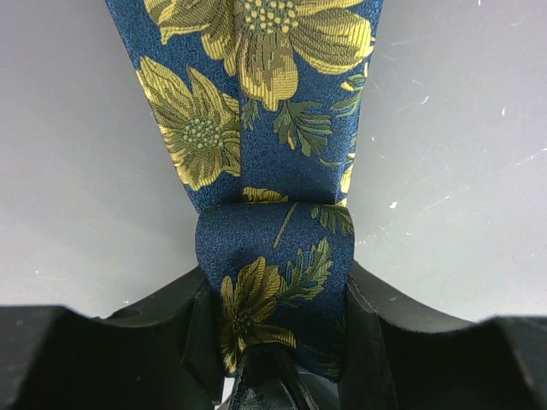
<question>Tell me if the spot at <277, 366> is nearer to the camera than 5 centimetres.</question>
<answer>Nope</answer>
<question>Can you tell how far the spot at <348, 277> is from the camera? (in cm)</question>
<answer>10</answer>
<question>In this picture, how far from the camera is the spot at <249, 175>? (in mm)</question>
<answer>99</answer>
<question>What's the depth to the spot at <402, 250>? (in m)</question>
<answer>0.16</answer>
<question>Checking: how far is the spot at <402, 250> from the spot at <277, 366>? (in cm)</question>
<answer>8</answer>
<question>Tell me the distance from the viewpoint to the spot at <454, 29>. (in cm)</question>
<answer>8</answer>
